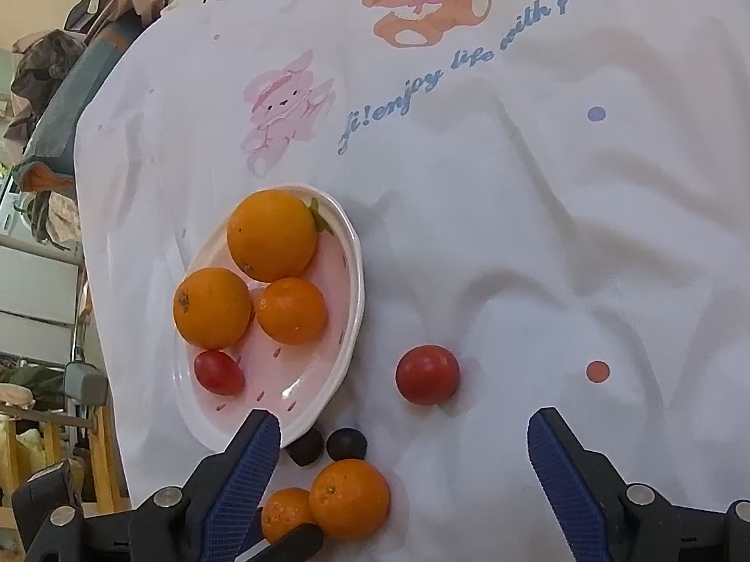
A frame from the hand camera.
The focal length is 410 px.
Question: Is the breadth of the red fruit at x=428, y=371 smaller than 2 cm?
Options: No | Yes
Answer: No

Question: What distance separates the plate at x=293, y=383 from the camera?
Options: 25.8 cm | 56.4 cm
Answer: 25.8 cm

Question: the dark small fruit at x=348, y=442 vs the red fruit at x=428, y=371, which is further away
Options: the red fruit | the dark small fruit
Answer: the dark small fruit

Question: Depth estimate for the white printed cloth at x=629, y=129, please.
Options: 33.7 cm | 16.8 cm | 67.6 cm
Answer: 16.8 cm

